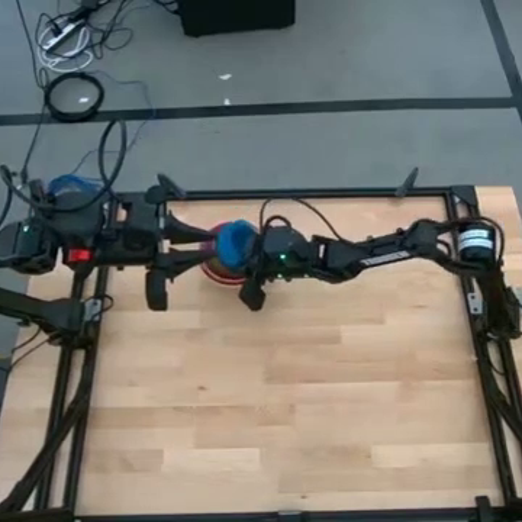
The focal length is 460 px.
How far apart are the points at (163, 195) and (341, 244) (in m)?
0.34
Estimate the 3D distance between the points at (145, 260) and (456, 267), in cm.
47.8
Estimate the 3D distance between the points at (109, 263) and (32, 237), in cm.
10.4
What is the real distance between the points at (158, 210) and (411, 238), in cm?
40.4
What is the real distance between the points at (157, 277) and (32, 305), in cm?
39.3
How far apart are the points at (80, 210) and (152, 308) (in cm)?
16.2
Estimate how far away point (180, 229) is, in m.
0.68
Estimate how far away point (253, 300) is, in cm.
91.4
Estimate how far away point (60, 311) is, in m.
0.89
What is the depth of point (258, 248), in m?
0.90
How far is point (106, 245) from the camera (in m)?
0.64
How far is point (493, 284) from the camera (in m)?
0.81
